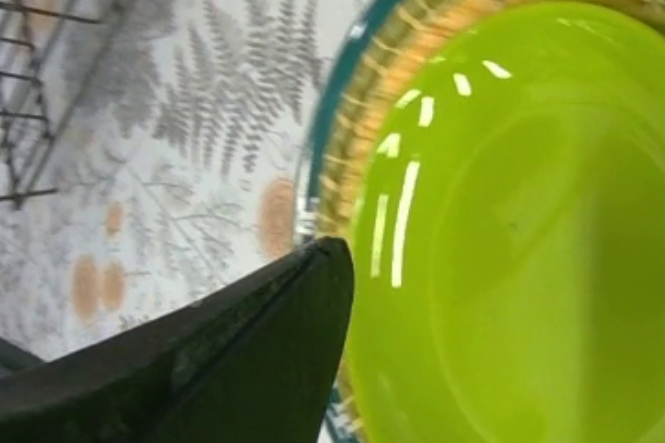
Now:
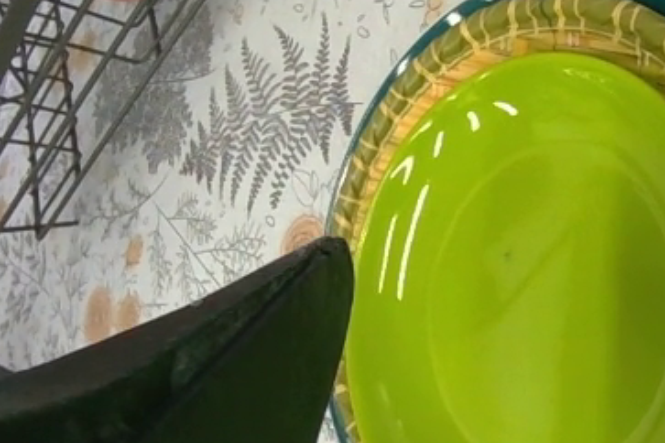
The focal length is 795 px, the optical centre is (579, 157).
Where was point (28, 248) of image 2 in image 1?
[11, 216]
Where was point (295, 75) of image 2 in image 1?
[261, 31]
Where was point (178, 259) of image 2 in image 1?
[158, 226]
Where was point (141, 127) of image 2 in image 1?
[111, 89]
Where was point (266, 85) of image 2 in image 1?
[232, 42]
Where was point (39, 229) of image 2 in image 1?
[16, 199]
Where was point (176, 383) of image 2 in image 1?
on the gripper
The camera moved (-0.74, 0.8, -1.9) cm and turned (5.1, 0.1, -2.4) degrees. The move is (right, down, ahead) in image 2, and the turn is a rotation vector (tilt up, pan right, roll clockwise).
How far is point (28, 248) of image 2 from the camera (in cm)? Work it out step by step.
Same point in image 1: (11, 216)
Lens distortion: too large to triangulate
Depth by eye ~ 57.6 cm
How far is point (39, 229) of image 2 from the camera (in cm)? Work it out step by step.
Same point in image 1: (16, 199)
Lens distortion: too large to triangulate
Depth by eye ~ 51.3 cm
